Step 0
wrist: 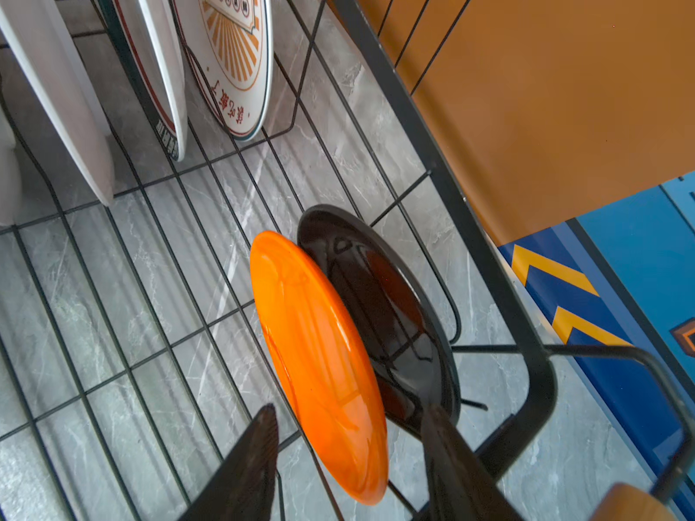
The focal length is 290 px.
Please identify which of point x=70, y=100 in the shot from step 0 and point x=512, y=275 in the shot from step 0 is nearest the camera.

The closer one is point x=70, y=100 in the shot from step 0.

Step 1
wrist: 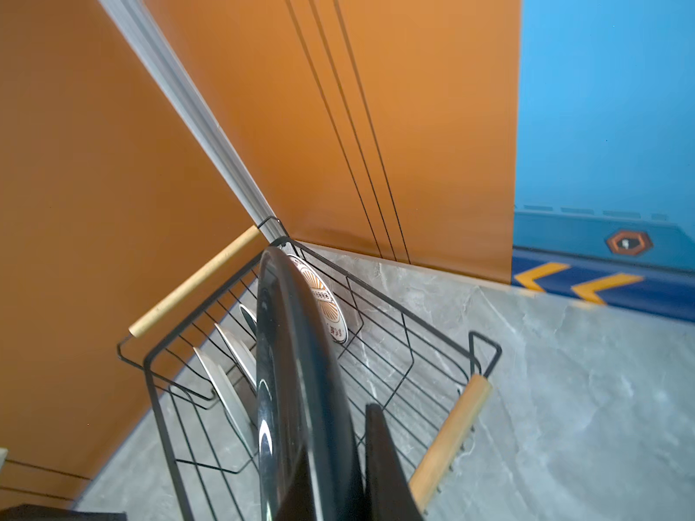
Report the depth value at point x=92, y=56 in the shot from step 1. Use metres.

It's about 0.504 m away.

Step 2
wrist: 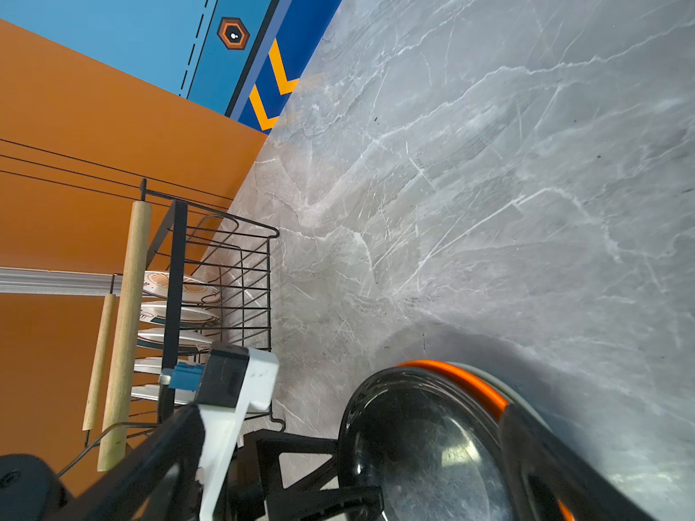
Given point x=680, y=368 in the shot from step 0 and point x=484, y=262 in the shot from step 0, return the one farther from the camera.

Point x=680, y=368 in the shot from step 0.

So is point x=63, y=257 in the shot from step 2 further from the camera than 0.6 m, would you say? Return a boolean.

true

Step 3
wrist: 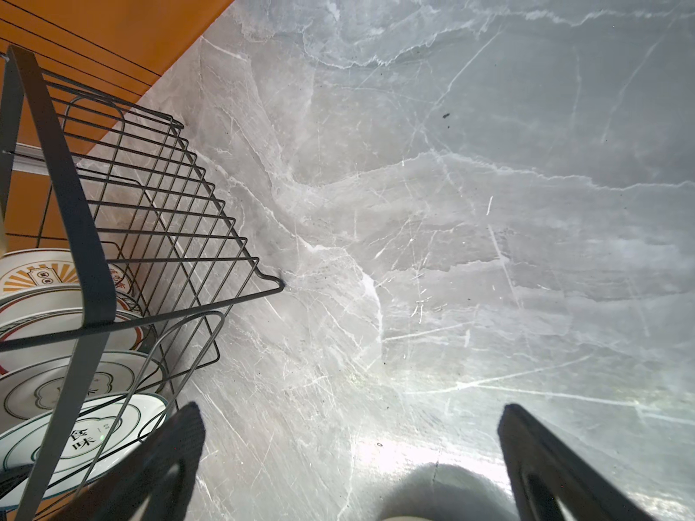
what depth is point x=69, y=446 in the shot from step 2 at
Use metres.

Roughly 0.677 m from the viewpoint.

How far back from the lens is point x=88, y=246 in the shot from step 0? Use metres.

Around 0.233 m.

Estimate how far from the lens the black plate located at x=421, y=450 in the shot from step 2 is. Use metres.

Its depth is about 0.206 m.

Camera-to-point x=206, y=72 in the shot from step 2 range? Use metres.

0.492 m.

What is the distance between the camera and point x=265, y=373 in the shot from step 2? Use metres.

I'd estimate 0.190 m.

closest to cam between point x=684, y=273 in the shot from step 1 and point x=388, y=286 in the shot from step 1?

Point x=684, y=273 in the shot from step 1, by the look of it.

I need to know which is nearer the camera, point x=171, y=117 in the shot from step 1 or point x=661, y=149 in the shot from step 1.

Point x=661, y=149 in the shot from step 1 is closer.

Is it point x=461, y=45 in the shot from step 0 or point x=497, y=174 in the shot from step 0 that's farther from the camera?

Farther: point x=497, y=174 in the shot from step 0

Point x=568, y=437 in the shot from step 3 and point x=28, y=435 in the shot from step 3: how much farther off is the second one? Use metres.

0.167 m.

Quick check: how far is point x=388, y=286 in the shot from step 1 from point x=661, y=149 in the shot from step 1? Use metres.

Just about 0.429 m.

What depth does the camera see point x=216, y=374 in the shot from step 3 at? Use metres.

About 0.364 m.

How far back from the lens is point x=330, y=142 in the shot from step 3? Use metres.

I'd estimate 0.262 m.

